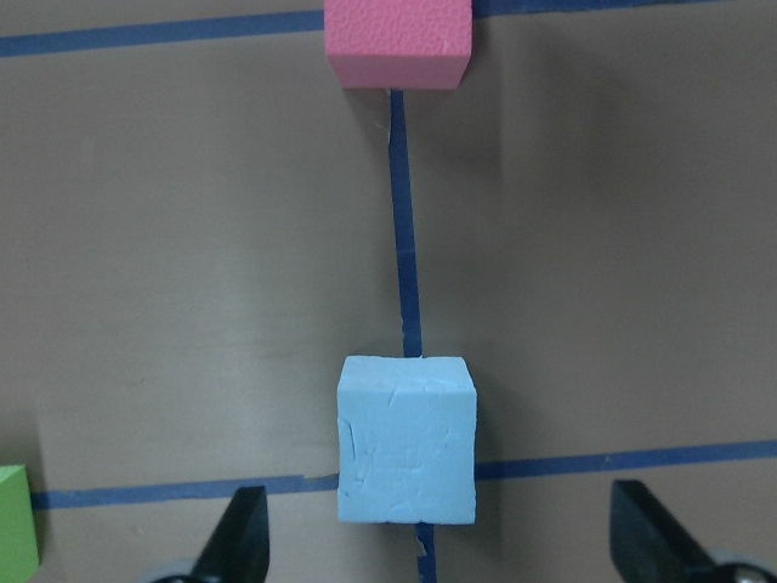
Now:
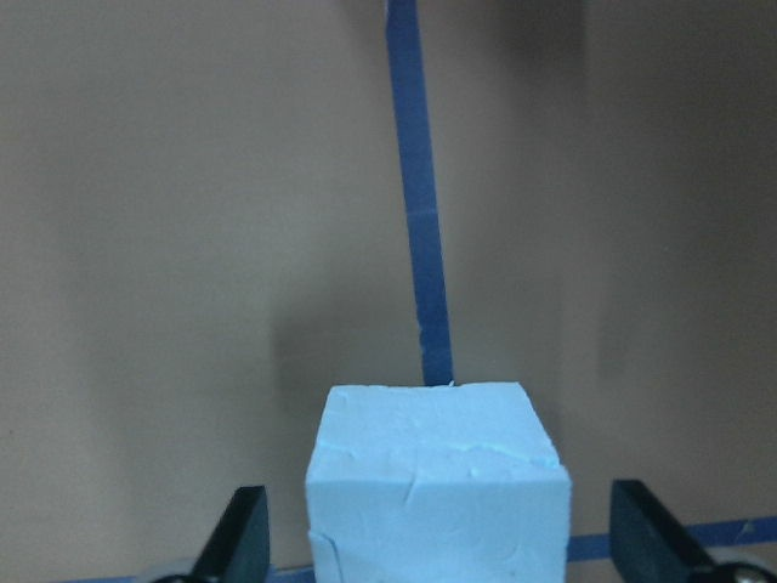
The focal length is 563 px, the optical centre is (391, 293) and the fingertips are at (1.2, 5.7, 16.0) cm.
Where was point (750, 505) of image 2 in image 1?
[608, 444]
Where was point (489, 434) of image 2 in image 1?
[438, 375]
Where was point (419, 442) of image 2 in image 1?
[398, 378]
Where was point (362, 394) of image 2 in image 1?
[366, 359]
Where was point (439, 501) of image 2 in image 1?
[407, 403]
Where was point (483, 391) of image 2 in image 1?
[439, 360]
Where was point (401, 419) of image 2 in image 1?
[389, 369]
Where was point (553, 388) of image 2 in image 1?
[485, 364]
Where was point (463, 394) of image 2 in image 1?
[427, 361]
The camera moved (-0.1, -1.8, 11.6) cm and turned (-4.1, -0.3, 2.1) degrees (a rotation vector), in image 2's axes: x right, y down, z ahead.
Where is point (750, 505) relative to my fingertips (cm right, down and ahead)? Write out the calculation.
Match in image 1: (608, 444)
Lens distortion: small
Without the rotation = (608, 444) rotated by (4.1, 0.3, -2.1) degrees = (613, 394)
Disparity in x = 613 - 750 = -137 px
Pixels from centre = 613 - 391 = 222 px
Depth = (focal length * move right - pixels from centre * move ahead) / disparity = (563 * (-0.1) - 222 * 11.6) / (-137) = (-56.3 - 2575.2) / (-137) = -2631.5 / (-137) = 19.2 cm
Right of the camera = (x - centre x) * depth / focal length = (750 - 391) * 19.2 / 563 = 12.2 cm
Down from the camera = (y - centre y) * depth / focal length = (505 - 293) * 19.2 / 563 = 7.2 cm
From the fingertips = (right, down, depth) - fingertips = (12.2, 7.2, 19.2) - (1.2, 5.7, 16.0) = (11.0, 1.5, 3.2) cm
Is that point where the fingertips would close? no
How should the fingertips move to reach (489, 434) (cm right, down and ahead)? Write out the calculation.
Match in image 1: (438, 375)
Lens distortion: small
Without the rotation = (438, 375) rotated by (4.1, 0.3, -2.1) degrees = (443, 332)
Disparity in y = 332 - 434 = -102 px
Pixels from centre = 332 - 293 = 39 px
Depth = (focal length * move down - pixels from centre * move ahead) / disparity = (563 * (-1.8) - 39 * 11.6) / (-102) = (-1013.4 - 452.4) / (-102) = -1465.8 / (-102) = 14.4 cm
Right of the camera = (x - centre x) * depth / focal length = (489 - 391) * 14.4 / 563 = 2.5 cm
Down from the camera = (y - centre y) * depth / focal length = (434 - 293) * 14.4 / 563 = 3.6 cm
From the fingertips = (right, down, depth) - fingertips = (2.5, 3.6, 14.4) - (1.2, 5.7, 16.0) = (1.3, -2.1, -1.6) cm
Is that point where the fingertips would close? no
